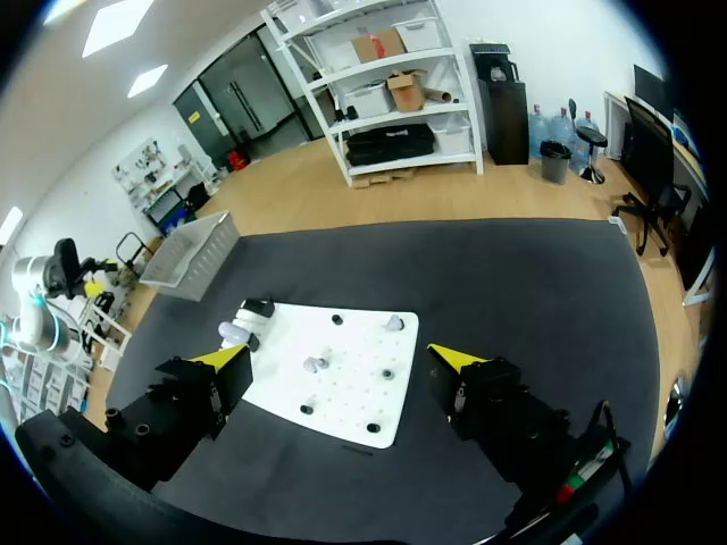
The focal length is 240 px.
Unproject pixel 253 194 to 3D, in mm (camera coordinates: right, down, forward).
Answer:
(-1240, -934, 2918)

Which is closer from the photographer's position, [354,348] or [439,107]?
[354,348]

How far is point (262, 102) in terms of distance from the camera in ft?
10.143

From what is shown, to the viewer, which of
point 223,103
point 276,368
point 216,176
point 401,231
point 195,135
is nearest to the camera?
point 276,368

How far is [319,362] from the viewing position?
256 millimetres

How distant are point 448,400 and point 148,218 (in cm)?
416.6

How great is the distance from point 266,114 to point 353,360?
4.213 m

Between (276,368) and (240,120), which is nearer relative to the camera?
(276,368)

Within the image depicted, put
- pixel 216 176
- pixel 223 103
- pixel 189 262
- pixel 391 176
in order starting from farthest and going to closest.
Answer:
pixel 216 176 > pixel 223 103 > pixel 391 176 > pixel 189 262

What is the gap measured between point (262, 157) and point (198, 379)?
469.3 centimetres

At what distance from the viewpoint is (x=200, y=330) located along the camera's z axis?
1.344 ft

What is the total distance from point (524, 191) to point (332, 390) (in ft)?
5.807

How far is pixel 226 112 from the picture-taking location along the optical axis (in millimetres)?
3191

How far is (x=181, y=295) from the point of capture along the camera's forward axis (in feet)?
1.637

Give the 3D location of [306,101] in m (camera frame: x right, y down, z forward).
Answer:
(-0.651, -2.560, 3.088)

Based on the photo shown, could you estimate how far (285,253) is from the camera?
0.462m

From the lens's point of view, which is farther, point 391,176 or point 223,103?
point 223,103

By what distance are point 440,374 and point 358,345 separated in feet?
0.650

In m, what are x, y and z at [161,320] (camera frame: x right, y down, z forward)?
(-0.502, 0.150, 0.495)

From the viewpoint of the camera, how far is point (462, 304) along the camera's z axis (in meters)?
0.263

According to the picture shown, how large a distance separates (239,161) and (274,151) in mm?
740

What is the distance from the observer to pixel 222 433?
0.248 metres

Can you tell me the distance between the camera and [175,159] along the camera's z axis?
3130 mm
